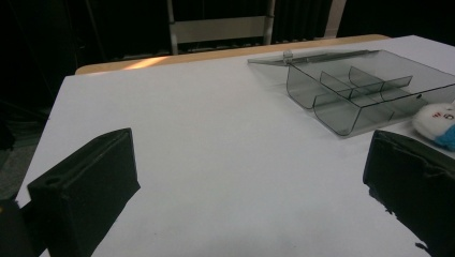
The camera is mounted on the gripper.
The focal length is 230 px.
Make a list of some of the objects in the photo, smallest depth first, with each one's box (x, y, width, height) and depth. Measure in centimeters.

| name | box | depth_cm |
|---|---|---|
| white and blue plush toy | [412, 103, 43, 48] | 24.8 |
| clear plastic organizer box | [281, 50, 174, 86] | 31.8 |

